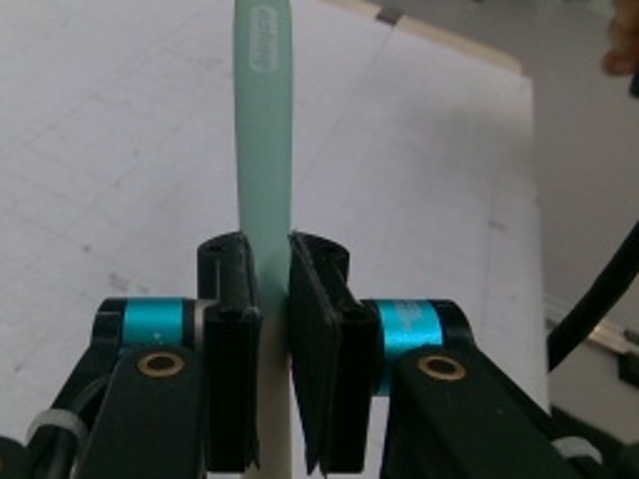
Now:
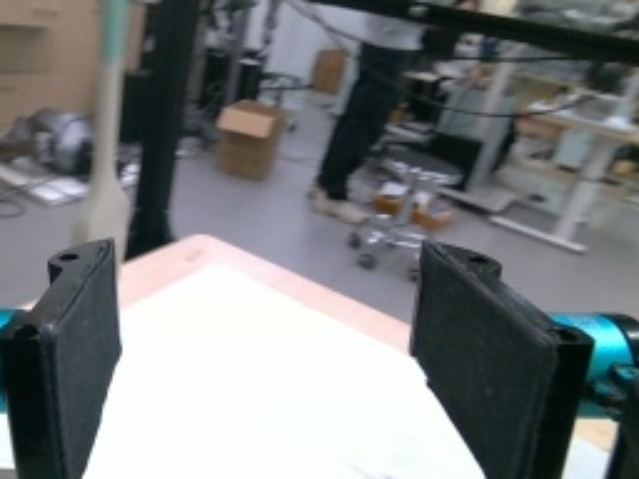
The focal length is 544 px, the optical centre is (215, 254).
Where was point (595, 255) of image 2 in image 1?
[493, 2]
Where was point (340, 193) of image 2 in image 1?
out of view
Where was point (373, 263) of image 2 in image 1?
hidden
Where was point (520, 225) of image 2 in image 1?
out of view
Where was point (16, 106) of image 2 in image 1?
out of view
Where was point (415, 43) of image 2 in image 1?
out of view
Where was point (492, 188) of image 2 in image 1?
out of view
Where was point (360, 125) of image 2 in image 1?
out of view
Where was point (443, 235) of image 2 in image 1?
out of view
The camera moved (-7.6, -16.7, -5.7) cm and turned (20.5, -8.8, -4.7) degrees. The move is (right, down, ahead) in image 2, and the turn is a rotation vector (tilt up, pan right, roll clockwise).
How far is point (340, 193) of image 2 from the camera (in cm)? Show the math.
Same point in image 1: out of view, so can't triangulate
Depth ≈ 280.9 cm
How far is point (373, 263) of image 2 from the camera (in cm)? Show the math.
Same point in image 1: hidden, so can't triangulate
Depth ≈ 236.3 cm
